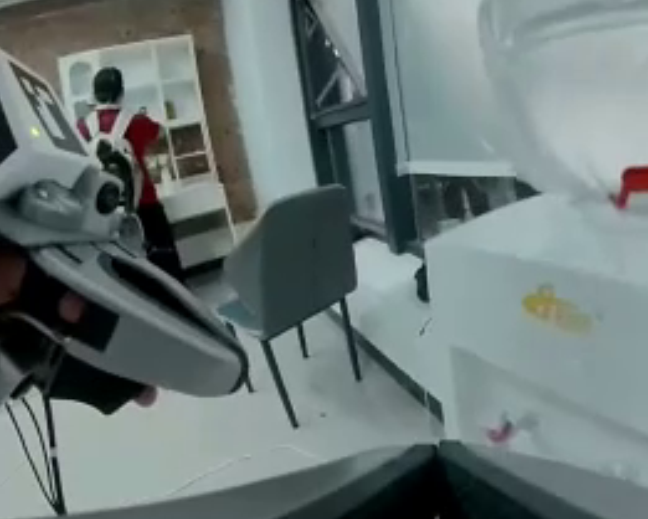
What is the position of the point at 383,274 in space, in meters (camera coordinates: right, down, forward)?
(0.237, 0.061, 1.505)

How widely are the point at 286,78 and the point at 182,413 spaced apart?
76.00 inches

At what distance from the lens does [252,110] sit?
259.4 centimetres

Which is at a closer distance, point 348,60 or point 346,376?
point 346,376

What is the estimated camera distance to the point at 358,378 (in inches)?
59.44

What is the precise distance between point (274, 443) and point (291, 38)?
87.19 inches

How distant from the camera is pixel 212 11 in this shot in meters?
2.86

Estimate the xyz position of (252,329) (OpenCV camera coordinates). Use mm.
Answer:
(-228, 215, 1197)

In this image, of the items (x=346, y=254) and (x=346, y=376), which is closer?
(x=346, y=254)

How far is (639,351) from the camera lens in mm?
161

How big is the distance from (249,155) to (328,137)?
943 mm

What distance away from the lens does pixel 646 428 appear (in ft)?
0.54

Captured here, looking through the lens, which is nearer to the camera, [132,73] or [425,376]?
[425,376]

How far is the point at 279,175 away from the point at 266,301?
147.9cm

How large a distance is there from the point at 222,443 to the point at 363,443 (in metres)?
0.54

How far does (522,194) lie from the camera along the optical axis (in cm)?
103.3

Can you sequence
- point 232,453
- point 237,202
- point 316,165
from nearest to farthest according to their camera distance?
1. point 232,453
2. point 316,165
3. point 237,202

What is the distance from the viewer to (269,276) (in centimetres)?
105.9

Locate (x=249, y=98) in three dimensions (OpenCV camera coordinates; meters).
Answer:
(-0.553, -1.113, 2.574)

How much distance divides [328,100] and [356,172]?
0.47 metres

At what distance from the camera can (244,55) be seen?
2.44 m

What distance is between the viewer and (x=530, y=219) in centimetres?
27.9

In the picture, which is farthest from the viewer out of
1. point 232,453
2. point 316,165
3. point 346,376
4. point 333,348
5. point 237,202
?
point 237,202
